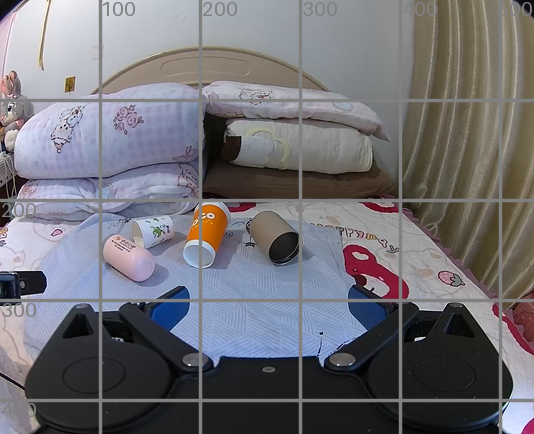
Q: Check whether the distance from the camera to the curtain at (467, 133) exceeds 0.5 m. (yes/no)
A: Yes
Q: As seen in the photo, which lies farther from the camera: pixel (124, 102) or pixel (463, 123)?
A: Pixel (463, 123)
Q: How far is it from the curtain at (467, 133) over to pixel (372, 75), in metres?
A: Approximately 0.601 m
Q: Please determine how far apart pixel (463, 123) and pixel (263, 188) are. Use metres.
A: Approximately 0.936 m
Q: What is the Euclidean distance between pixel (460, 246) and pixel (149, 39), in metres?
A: Approximately 1.671 m
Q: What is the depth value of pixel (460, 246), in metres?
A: Approximately 0.778 m
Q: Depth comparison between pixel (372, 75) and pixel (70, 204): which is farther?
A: Pixel (372, 75)
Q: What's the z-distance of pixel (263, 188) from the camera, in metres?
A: Approximately 0.765 m
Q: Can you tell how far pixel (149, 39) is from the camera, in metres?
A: Approximately 0.821 m
